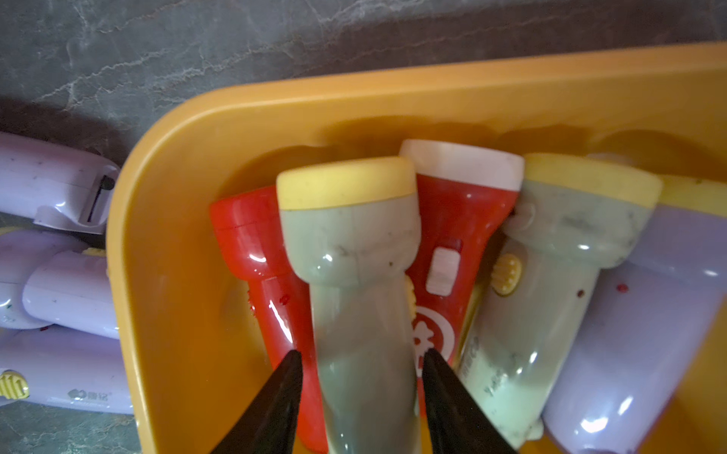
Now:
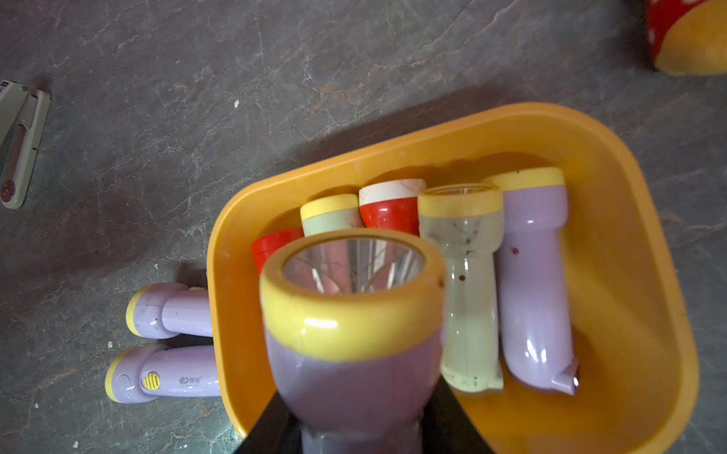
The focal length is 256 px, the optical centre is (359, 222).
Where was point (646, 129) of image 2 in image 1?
out of view
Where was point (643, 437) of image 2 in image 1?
out of view
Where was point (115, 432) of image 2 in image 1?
out of view
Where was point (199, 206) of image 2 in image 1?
[94, 104]
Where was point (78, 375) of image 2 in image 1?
out of view
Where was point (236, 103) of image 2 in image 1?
out of view
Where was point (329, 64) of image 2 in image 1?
out of view
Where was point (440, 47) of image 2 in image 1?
out of view
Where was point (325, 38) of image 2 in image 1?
out of view
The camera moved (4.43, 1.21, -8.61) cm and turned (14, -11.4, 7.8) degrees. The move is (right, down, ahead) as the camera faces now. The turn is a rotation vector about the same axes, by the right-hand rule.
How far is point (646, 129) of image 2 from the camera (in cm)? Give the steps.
Same point in image 1: out of view, so can't triangulate
Estimated depth ~ 16.8 cm
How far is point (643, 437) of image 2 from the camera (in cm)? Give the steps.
Same point in image 1: out of view, so can't triangulate
Estimated depth ~ 11.4 cm
